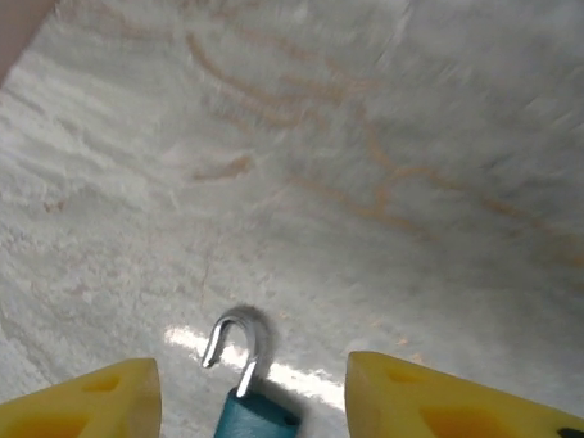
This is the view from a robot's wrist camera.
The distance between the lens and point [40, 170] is 20 cm.
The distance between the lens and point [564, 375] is 14 cm.
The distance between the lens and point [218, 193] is 17 cm.
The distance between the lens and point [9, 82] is 20 cm.
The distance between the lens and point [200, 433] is 18 cm.
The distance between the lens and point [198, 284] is 17 cm.
